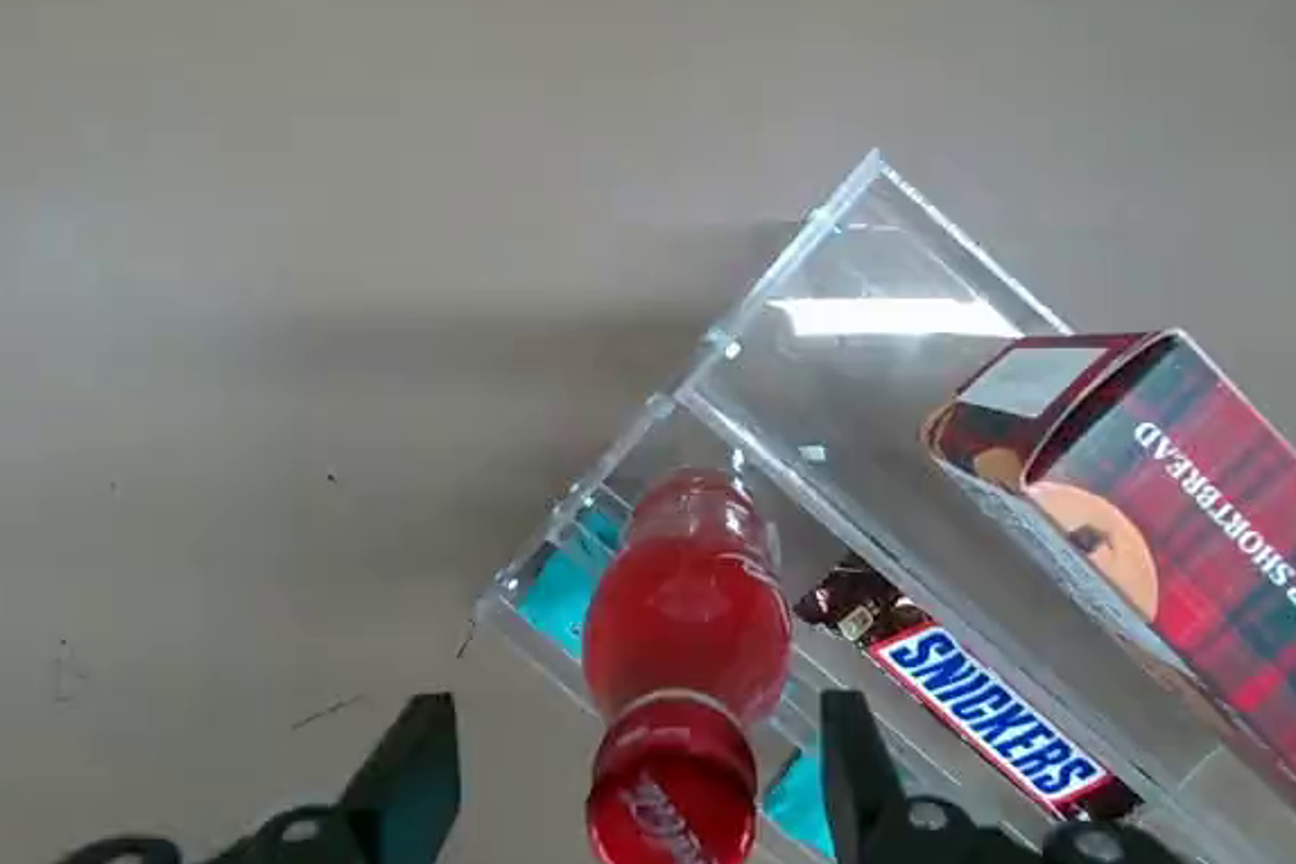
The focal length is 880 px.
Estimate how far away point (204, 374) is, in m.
0.395
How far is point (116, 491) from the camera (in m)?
0.403
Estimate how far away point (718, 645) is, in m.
0.185
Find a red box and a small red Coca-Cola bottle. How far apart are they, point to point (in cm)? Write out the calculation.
Red box: at (1120, 444), depth ~ 16.3 cm
Small red Coca-Cola bottle: at (686, 625), depth ~ 18.9 cm
Offset in the image plane ~ 9.0 cm
Depth offset = 18.9 - 16.3 = 2.6 cm
Total distance = sqrt(offset in the image plane**2 + depth offset**2) = sqrt(9.0**2 + 2.6**2) = 9.4 cm
